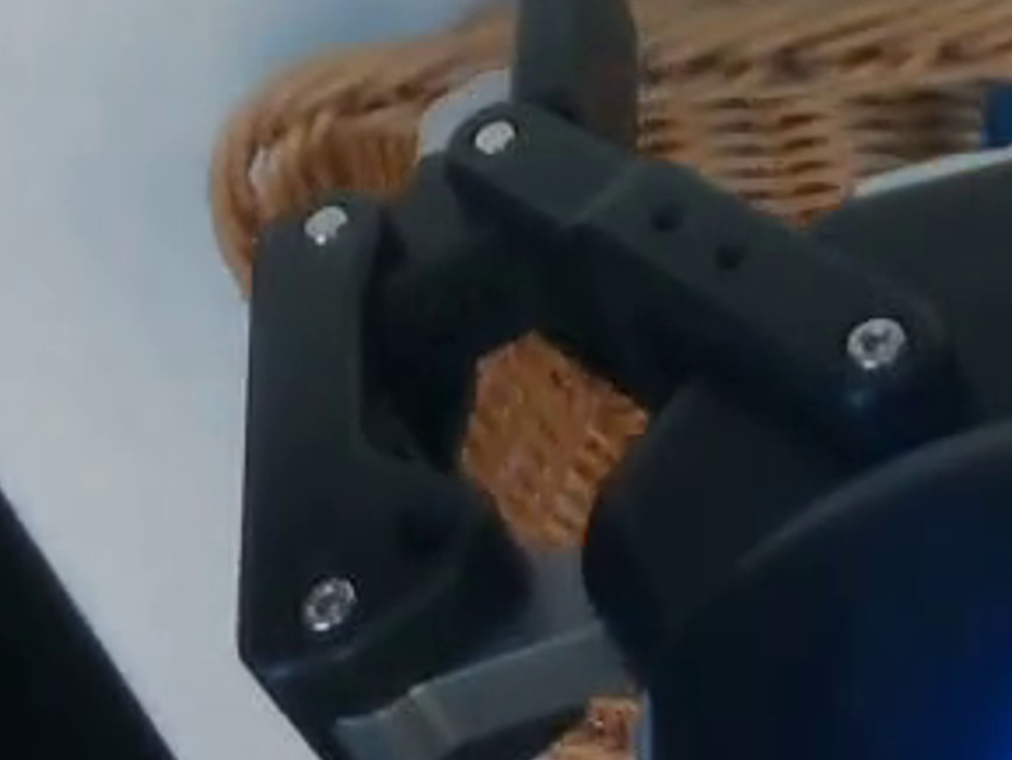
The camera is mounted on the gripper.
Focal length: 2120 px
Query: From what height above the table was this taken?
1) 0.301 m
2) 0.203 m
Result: 1) 0.301 m
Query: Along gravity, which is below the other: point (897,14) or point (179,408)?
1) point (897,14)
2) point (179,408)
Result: 2) point (179,408)
